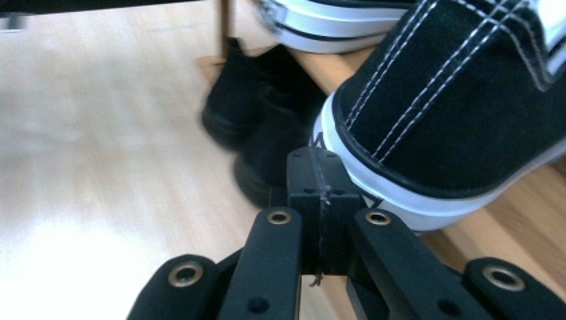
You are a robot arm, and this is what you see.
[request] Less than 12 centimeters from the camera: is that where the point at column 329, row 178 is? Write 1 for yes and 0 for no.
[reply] 1
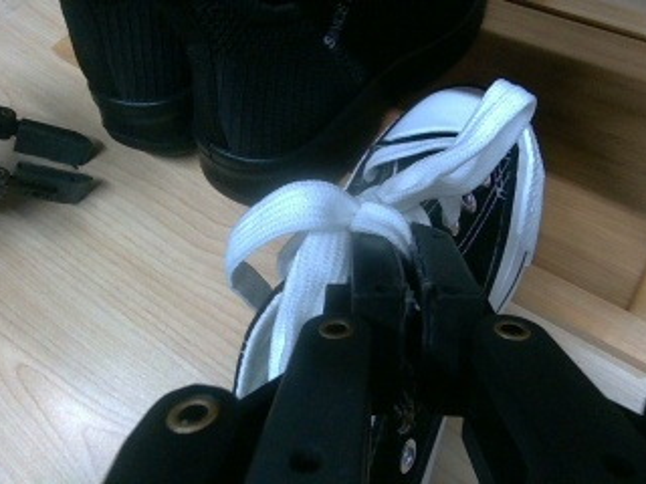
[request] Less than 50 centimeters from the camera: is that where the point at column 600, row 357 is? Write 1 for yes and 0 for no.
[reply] 1
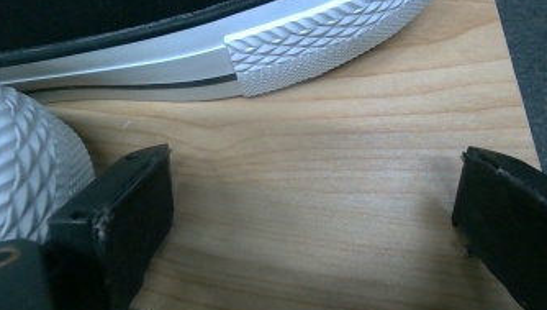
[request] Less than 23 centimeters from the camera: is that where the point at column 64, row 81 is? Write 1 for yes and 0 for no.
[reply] 1
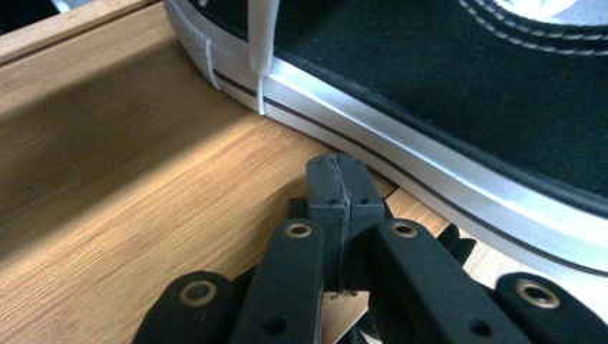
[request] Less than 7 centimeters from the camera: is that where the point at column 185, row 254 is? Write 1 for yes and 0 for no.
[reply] 0
